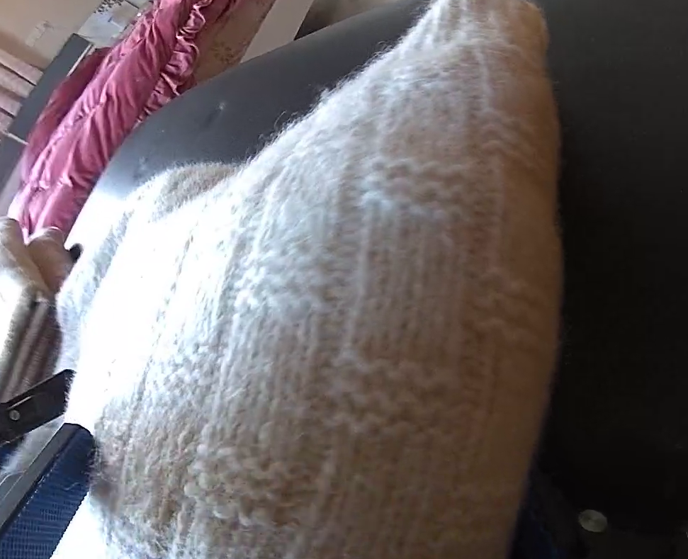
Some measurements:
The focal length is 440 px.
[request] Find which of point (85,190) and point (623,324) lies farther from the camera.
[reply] Point (85,190) sits farther back.
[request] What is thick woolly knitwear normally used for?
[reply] Keeping someone warm
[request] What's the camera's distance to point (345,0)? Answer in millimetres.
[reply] Estimated at 1455 millimeters.
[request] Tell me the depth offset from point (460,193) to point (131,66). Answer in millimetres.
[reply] Looks like 811 millimeters.
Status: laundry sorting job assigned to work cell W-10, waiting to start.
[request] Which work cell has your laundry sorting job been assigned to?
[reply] W-10
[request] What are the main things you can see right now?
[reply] Cream knitwear, a black surface, shiny pink-red ruffled fabric, and blue and black gripper parts
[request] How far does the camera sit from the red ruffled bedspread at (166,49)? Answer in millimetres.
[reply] Maybe 905 millimeters.
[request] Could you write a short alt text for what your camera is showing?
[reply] A fuzzy cream knitted item lies over a smooth black surface in bright light.
